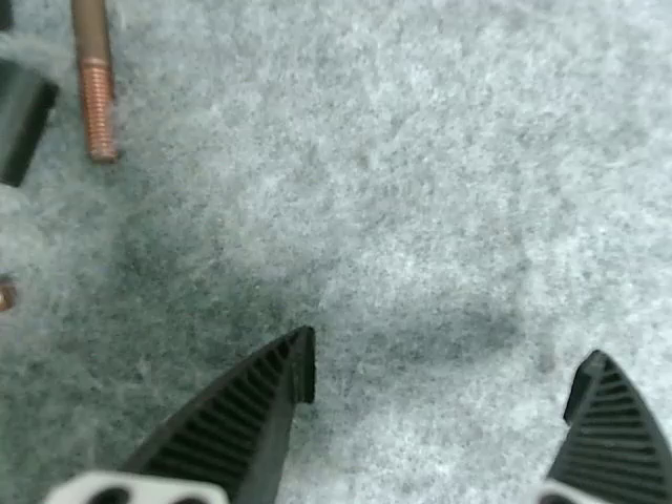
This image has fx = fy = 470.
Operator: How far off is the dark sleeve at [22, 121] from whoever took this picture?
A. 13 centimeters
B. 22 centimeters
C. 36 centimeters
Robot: A. 13 centimeters
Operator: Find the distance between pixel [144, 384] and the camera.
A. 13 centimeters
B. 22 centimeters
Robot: A. 13 centimeters
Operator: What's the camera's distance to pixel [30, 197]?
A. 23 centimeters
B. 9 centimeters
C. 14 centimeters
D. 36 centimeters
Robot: C. 14 centimeters
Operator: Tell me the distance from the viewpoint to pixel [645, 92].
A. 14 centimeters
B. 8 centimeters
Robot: A. 14 centimeters
